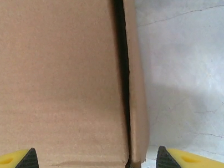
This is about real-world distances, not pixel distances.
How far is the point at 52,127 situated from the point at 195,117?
0.112 meters

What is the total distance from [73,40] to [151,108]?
3.16 inches

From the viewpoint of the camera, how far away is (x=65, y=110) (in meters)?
0.176

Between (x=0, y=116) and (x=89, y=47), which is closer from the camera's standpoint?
(x=89, y=47)

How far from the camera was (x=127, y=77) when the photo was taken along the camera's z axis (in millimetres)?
160

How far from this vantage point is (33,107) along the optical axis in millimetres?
185

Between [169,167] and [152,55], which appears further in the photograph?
[152,55]

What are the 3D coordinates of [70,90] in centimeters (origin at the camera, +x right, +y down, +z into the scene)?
(-3.3, 0.5, 17.3)

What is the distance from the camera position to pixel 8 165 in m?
0.072

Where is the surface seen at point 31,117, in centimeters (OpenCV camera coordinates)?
(-7.0, 2.9, 18.6)

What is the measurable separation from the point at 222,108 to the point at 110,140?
0.270ft

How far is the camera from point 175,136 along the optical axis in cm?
16.8

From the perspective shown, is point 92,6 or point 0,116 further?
point 0,116

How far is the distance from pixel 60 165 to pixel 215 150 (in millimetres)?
121

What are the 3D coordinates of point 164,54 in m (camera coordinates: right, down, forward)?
(0.039, -0.022, 0.164)

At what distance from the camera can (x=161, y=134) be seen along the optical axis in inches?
6.73

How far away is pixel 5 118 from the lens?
19.5 cm

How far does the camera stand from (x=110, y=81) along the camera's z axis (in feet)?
0.538

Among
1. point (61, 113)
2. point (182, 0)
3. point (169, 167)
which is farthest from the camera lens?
point (61, 113)

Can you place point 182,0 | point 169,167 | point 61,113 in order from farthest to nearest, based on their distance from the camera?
point 61,113 → point 182,0 → point 169,167

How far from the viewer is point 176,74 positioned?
0.537ft

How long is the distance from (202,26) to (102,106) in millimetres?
92
